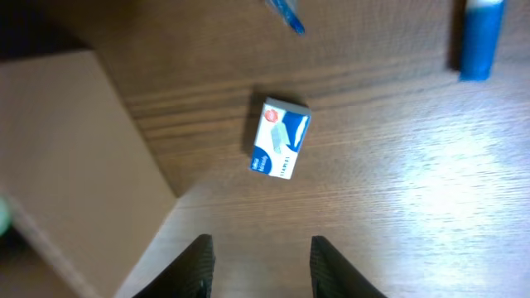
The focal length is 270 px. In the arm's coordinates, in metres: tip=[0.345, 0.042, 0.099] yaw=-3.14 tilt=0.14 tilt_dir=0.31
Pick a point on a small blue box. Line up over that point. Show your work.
Small blue box: at (286, 117)
Going straight down, the gripper lands at: (281, 138)
Offset right in the image ≈ 0.002 m
Offset up in the image ≈ 0.015 m
Image right, in the arm's axes = (cos(yaw), sin(yaw)) = (cos(-3.14), sin(-3.14)) = (-1.000, -0.002)
Image up, in the arm's axes = (-sin(yaw), cos(yaw)) = (0.002, -1.000)
Move = offset right × image right + offset up × image up = 0.002 × (-1.000, -0.002) + 0.015 × (0.002, -1.000) = (-0.002, -0.015) m
Goal = tip + move = (0.345, 0.042) + (-0.002, -0.015) = (0.343, 0.027) m
Length of the move = √((-0.002)² + (-0.015)²) = 0.015 m
Lined up before the move (within 0.02 m)? 0.015 < 0.02, so yes
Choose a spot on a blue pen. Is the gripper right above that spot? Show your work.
Blue pen: at (479, 36)
Going straight down, the gripper lands at: (281, 138)
Offset right in the image ≈ 0.100 m
Offset up in the image ≈ 0.064 m
Image right, in the arm's axes = (cos(yaw), sin(yaw)) = (cos(-3.14), sin(-3.14)) = (-1.000, -0.002)
Image up, in the arm's axes = (-sin(yaw), cos(yaw)) = (0.002, -1.000)
Move = offset right × image right + offset up × image up = 0.100 × (-1.000, -0.002) + 0.064 × (0.002, -1.000) = (-0.100, -0.064) m
Goal = tip + move = (0.345, 0.042) + (-0.100, -0.064) = (0.245, -0.022) m
Length of the move = √((-0.100)² + (-0.064)²) = 0.119 m
Lined up (within 0.02 m)? 0.119 ≥ 0.02, so no
